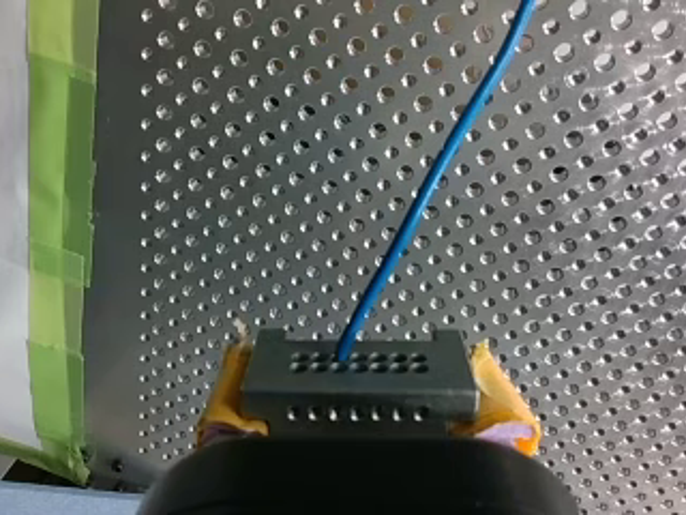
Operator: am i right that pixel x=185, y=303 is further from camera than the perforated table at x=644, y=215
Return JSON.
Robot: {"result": true}
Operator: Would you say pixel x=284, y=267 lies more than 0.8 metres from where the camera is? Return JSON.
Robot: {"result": false}
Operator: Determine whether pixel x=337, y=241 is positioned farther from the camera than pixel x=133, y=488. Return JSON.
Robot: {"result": false}
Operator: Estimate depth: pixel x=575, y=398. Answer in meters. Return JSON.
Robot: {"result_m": 0.42}
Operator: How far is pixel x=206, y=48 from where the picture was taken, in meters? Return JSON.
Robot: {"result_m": 0.35}
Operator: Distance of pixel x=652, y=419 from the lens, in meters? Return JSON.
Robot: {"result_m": 0.42}
